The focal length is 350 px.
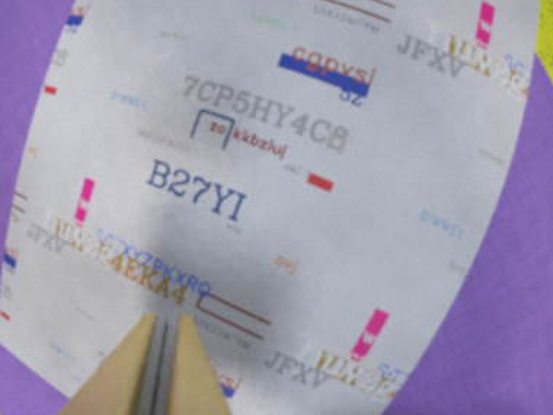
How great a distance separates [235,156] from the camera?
0.129 metres

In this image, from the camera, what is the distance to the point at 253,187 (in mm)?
129

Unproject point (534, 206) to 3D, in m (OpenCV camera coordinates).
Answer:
(0.107, -0.003, 0.115)

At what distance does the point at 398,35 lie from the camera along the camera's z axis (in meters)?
0.118

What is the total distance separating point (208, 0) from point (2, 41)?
0.132 metres

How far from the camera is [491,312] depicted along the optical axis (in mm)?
120

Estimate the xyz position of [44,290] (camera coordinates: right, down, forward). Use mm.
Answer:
(-119, 42, 146)

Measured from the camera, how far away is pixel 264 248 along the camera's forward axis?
5.11 inches

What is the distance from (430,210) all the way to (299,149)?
0.176 ft

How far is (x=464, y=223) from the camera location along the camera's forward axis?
0.120 meters

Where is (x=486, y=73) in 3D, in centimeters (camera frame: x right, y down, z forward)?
(8.5, -5.4, 11.5)

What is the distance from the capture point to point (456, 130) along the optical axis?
4.65 inches

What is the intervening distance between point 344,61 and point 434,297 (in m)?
0.094

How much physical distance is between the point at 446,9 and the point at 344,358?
0.147m

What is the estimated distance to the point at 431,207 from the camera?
0.121m

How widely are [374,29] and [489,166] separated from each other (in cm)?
6.7

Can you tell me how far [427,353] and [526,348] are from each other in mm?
51

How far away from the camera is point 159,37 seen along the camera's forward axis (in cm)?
13.0
